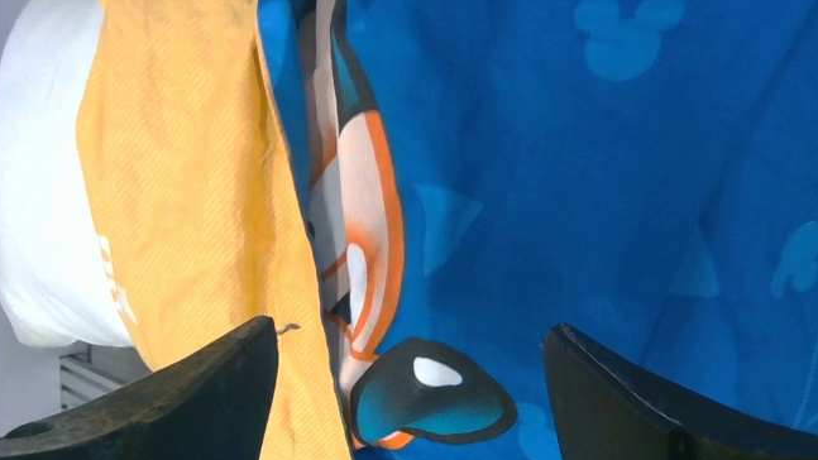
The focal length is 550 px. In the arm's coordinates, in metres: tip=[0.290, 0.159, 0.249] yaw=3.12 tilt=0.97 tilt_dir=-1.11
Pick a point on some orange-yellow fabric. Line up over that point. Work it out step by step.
Orange-yellow fabric: at (200, 229)
Going straight down, the gripper lands at: (533, 302)
Gap right in the picture ≈ -0.143 m
Gap up in the picture ≈ 0.031 m
Picture right, in the arm's axes = (cos(yaw), sin(yaw)) = (cos(3.12), sin(3.12)) = (-1.000, 0.022)
Picture up, in the arm's axes = (-sin(yaw), cos(yaw)) = (-0.022, -1.000)
Move = gap right * picture right + gap up * picture up = -0.143 * (-1.000, 0.022) + 0.031 * (-0.022, -1.000) = (0.142, -0.034) m
Target = tip + move = (0.290, 0.159) + (0.142, -0.034) = (0.432, 0.125) m
Length of the move = sqrt(0.142^2 + (-0.034)^2) = 0.146 m
Already lined up (within 0.02 m)? 0.146 >= 0.02, so no
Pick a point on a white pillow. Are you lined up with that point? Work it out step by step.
White pillow: at (52, 286)
Going straight down, the gripper lands at: (533, 302)
Gap right in the picture ≈ -0.367 m
Gap up in the picture ≈ -0.010 m, after correcting for the viewing angle (in raw pixels, the point is above the landing spot)
Picture right, in the arm's axes = (cos(yaw), sin(yaw)) = (cos(3.12), sin(3.12)) = (-1.000, 0.022)
Picture up, in the arm's axes = (-sin(yaw), cos(yaw)) = (-0.022, -1.000)
Move = gap right * picture right + gap up * picture up = -0.367 * (-1.000, 0.022) + (-0.010) * (-0.022, -1.000) = (0.367, 0.002) m
Target = tip + move = (0.290, 0.159) + (0.367, 0.002) = (0.657, 0.161) m
Length of the move = sqrt(0.367^2 + 0.002^2) = 0.367 m
Lined up (within 0.02 m)? 0.367 >= 0.02, so no
